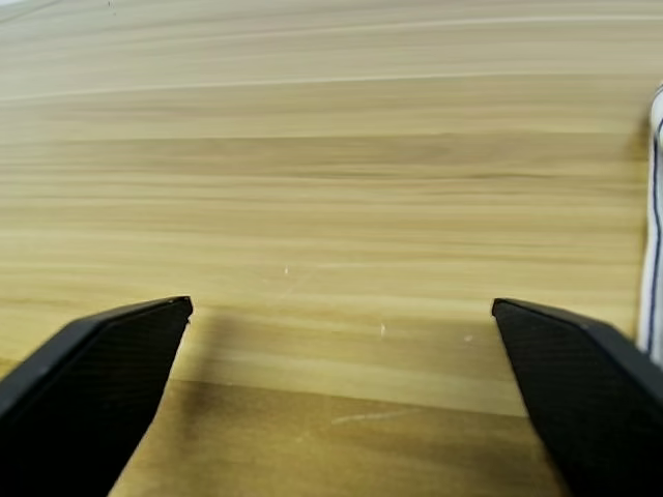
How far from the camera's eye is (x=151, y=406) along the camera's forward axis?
0.267 ft

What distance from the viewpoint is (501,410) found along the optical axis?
87 millimetres

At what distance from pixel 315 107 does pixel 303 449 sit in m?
0.168

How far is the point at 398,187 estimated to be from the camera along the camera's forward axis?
139 mm

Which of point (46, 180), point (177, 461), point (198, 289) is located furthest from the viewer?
point (46, 180)

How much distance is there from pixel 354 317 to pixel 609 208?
107 millimetres

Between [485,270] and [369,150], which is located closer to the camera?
[485,270]

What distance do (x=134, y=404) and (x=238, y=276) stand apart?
58 millimetres

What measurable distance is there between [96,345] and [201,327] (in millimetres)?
51

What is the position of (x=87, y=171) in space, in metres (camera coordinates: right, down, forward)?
(-0.138, -0.053, 0.173)

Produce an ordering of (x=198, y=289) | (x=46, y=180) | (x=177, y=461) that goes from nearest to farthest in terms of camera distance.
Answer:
1. (x=177, y=461)
2. (x=198, y=289)
3. (x=46, y=180)

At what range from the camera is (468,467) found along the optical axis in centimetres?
8.1

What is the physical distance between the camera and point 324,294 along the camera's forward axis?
114 mm

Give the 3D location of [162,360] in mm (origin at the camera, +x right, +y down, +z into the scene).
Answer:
(-48, 25, 86)

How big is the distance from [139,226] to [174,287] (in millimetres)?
44

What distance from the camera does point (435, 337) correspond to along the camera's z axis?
101mm

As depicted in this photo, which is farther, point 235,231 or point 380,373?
point 235,231

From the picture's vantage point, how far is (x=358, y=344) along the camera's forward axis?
103 mm

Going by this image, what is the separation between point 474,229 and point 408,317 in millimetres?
47

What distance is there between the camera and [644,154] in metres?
0.131

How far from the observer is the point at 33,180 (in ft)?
0.577

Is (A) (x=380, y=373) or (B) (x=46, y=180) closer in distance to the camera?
(A) (x=380, y=373)

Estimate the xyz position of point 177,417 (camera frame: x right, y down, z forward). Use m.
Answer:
(-0.049, 0.046, 0.097)
